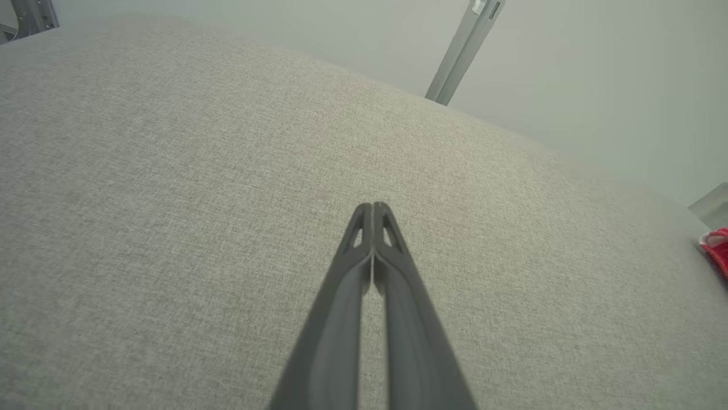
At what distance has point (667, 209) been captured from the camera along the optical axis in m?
0.432

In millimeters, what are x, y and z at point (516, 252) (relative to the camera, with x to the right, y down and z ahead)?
(121, 48, 219)

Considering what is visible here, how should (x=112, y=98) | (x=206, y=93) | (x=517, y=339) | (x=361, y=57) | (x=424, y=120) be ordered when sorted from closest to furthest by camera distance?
(x=517, y=339), (x=112, y=98), (x=206, y=93), (x=424, y=120), (x=361, y=57)

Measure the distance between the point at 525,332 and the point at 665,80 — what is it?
34.39 inches

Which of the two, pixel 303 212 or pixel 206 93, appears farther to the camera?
pixel 206 93

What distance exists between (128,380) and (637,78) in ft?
3.308

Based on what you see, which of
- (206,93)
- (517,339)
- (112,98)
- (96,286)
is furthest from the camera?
(206,93)

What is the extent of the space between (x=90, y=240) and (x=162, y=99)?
0.133m

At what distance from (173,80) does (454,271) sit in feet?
0.928

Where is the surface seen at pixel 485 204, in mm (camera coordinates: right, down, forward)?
(109, 10, 250)

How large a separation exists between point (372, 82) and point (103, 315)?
365mm

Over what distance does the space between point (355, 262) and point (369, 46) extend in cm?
69.0

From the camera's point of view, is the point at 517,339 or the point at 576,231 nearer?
the point at 517,339

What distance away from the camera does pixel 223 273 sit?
14.4cm

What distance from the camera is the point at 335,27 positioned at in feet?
2.096

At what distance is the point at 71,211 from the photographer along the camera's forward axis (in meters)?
0.139

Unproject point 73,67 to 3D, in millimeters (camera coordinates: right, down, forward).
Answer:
(-247, -106, 218)

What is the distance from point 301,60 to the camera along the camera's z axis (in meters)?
0.358

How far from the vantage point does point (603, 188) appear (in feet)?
1.237

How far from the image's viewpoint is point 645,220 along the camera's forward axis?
1.152ft

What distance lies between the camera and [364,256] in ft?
0.255

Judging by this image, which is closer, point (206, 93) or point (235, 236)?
point (235, 236)

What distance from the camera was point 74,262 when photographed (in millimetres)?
125
